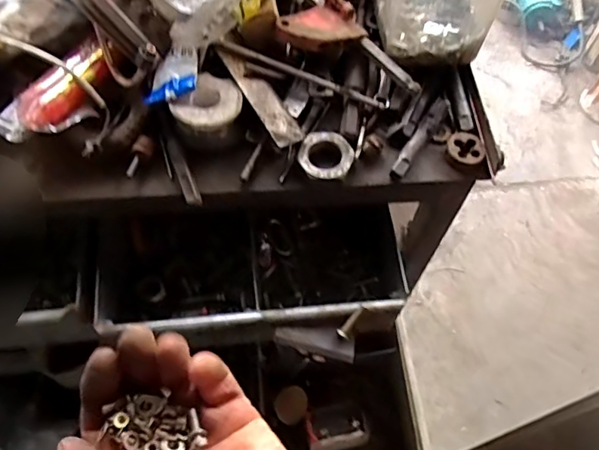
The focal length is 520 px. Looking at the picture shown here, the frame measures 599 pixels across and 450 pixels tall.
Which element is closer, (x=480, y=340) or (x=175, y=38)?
(x=175, y=38)

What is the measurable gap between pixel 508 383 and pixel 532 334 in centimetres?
15.0

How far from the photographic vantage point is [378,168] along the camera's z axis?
1.281 ft

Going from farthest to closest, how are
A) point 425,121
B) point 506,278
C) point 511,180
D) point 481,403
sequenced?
point 511,180
point 506,278
point 481,403
point 425,121

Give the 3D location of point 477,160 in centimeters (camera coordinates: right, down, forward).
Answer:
(13.3, -4.8, 38.6)

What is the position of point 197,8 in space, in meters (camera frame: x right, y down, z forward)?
(-0.071, -0.149, 0.358)

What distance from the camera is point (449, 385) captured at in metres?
1.225

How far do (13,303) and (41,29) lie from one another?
39.4 cm

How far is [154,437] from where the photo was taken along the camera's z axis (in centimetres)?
26.5

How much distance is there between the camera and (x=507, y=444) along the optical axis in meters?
0.635

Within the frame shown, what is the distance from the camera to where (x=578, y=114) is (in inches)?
62.62

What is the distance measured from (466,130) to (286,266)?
0.188 metres

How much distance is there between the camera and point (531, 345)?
1.279m

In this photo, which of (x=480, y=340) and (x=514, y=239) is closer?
(x=480, y=340)

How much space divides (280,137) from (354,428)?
310mm

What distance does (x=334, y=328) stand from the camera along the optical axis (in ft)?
1.221

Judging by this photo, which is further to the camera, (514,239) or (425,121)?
(514,239)

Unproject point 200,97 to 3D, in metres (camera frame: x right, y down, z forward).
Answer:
(-0.073, -0.094, 0.381)

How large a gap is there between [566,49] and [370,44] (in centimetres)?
164.1

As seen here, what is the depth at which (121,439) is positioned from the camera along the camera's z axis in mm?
259

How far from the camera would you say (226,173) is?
0.386 m

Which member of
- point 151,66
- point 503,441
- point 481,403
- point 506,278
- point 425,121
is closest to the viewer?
point 151,66

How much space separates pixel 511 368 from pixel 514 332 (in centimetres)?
9.4
